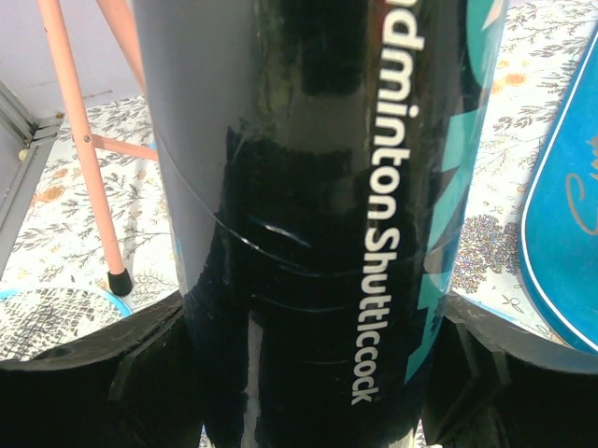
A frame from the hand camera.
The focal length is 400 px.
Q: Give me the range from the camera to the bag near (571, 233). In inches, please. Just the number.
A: 13.0
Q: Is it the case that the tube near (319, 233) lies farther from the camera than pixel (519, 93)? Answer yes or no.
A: No
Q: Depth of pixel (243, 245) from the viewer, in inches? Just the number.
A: 2.8
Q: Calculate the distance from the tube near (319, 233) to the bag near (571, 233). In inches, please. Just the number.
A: 13.8
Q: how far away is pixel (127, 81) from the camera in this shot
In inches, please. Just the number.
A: 25.7
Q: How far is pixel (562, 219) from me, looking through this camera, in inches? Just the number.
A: 13.3
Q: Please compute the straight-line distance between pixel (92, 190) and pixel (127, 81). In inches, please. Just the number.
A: 14.7
